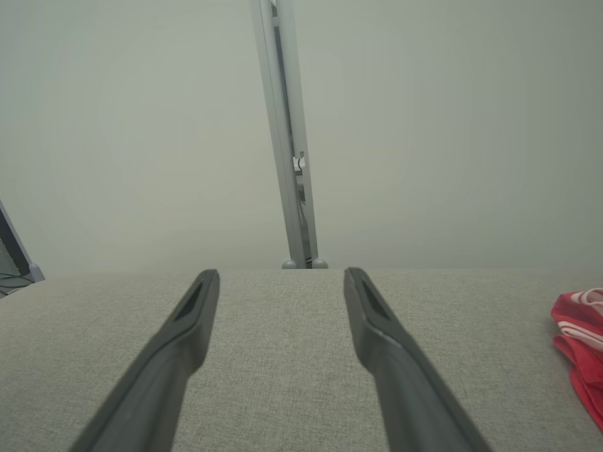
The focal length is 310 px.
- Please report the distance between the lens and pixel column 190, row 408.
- I'd say 22.8 cm.
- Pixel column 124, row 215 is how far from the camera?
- 82.5 cm.
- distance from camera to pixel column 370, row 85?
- Somewhere near 60.6 cm.
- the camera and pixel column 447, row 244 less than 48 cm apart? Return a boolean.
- false
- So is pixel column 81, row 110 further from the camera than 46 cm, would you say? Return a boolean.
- true
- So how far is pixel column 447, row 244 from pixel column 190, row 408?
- Around 60.6 cm, point to point.
